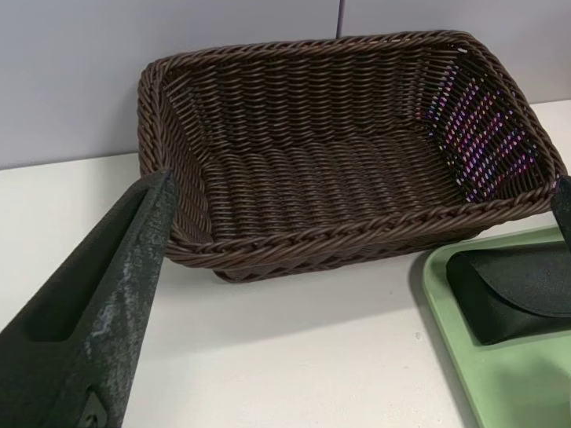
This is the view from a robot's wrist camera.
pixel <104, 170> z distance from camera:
48.3 centimetres
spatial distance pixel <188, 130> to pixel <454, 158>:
24.4 centimetres
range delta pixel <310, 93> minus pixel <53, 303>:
36.9 centimetres
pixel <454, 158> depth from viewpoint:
46.6 centimetres
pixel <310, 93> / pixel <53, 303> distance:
39.3 centimetres
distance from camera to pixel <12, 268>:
42.1 centimetres
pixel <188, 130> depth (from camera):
44.5 centimetres
